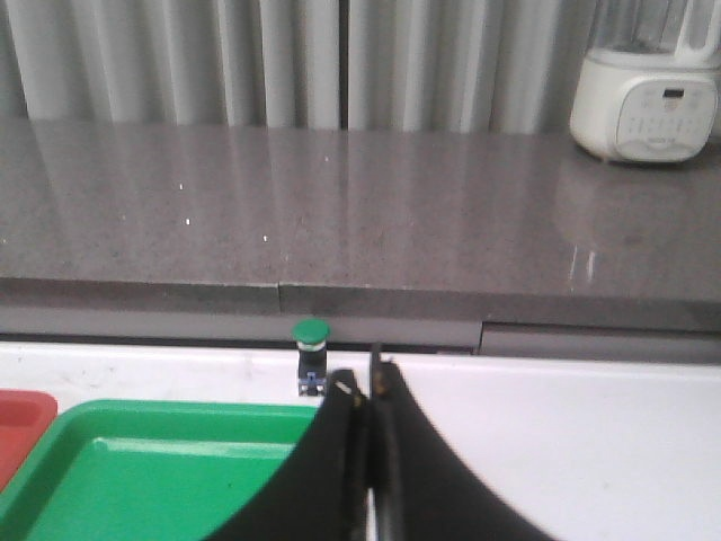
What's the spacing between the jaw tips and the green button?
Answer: 44.9 cm
